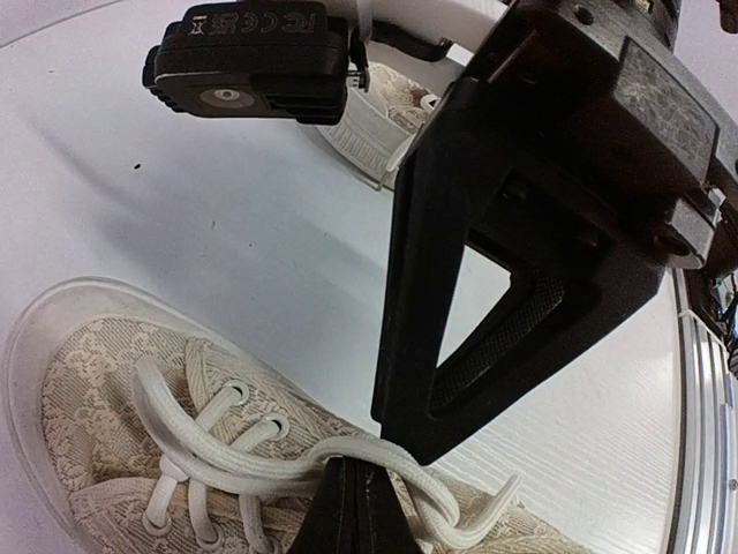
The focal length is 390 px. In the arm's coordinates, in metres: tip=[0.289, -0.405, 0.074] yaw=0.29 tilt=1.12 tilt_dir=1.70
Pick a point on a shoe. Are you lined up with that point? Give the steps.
Shoe: at (163, 441)
Spot straight below the gripper: (307, 489)
Gap right in the image ≈ -0.052 m
Gap up in the image ≈ 0.002 m
Image right, in the arm's axes = (cos(yaw), sin(yaw)) = (cos(0.29), sin(0.29)) = (0.958, 0.286)
Image up, in the arm's axes = (-sin(yaw), cos(yaw)) = (-0.286, 0.958)
Move = gap right × image right + gap up × image up = -0.052 × (0.958, 0.286) + 0.002 × (-0.286, 0.958) = (-0.050, -0.013) m
Target = tip + move = (0.289, -0.405) + (-0.050, -0.013) = (0.239, -0.418) m
Distance to move = √((-0.050)² + (-0.013)²) = 0.052 m
Lined up (within 0.02 m)? 0.052 ≥ 0.02, so no
